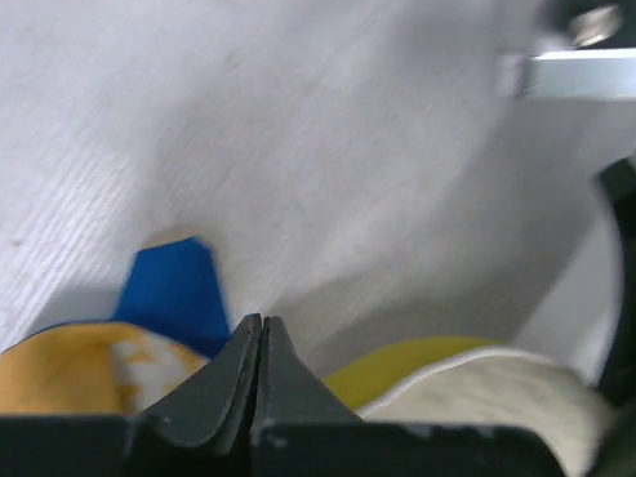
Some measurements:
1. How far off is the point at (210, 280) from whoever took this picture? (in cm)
19 centimeters.
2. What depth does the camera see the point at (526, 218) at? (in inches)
9 inches.
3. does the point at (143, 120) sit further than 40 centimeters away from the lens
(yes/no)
No.
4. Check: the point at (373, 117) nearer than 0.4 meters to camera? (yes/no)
Yes.
